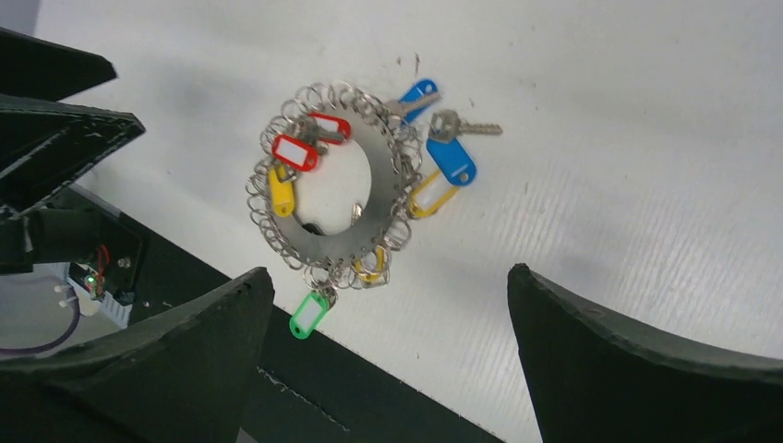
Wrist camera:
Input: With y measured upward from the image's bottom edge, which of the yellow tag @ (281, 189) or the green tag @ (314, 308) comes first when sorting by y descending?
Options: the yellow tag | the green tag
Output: the yellow tag
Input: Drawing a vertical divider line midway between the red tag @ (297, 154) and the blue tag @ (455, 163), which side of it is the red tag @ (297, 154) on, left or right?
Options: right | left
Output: left
